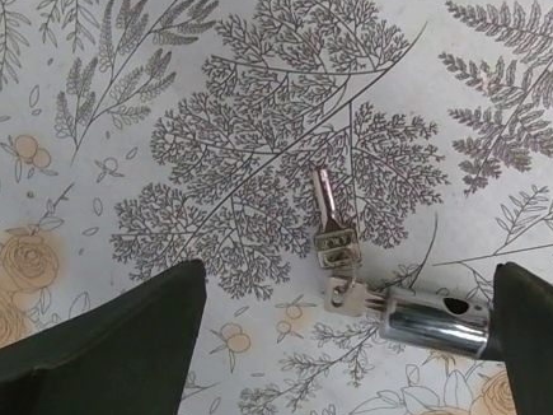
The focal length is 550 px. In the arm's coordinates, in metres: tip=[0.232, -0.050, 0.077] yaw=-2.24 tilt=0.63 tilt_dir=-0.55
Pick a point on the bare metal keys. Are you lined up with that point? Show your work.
Bare metal keys: pixel (334, 237)
Going straight down, the gripper lands at: (366, 205)
Offset right in the image: about -0.012 m
Offset up in the image: about -0.014 m
Image right, in the arm's axes = (cos(yaw), sin(yaw)) = (cos(-2.24), sin(-2.24)) = (-0.620, -0.784)
Image up, in the arm's axes = (-sin(yaw), cos(yaw)) = (0.784, -0.620)
Move = offset right * image right + offset up * image up = -0.012 * (-0.620, -0.784) + (-0.014) * (0.784, -0.620) = (-0.004, 0.018) m
Target = tip + move = (0.232, -0.050) + (-0.004, 0.018) = (0.228, -0.032) m
Distance to move = sqrt((-0.004)^2 + 0.018^2) = 0.018 m
Lined up (within 0.02 m)? 0.018 < 0.02, so yes
